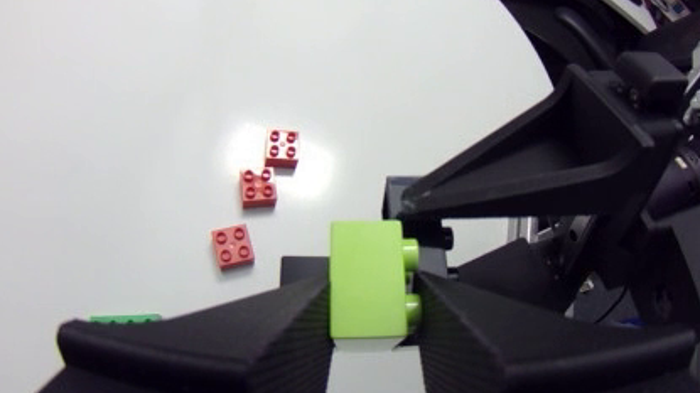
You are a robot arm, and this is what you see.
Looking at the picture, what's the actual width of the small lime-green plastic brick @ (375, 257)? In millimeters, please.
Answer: 21 millimeters.
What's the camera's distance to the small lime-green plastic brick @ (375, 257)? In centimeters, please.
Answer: 10.9 centimeters.
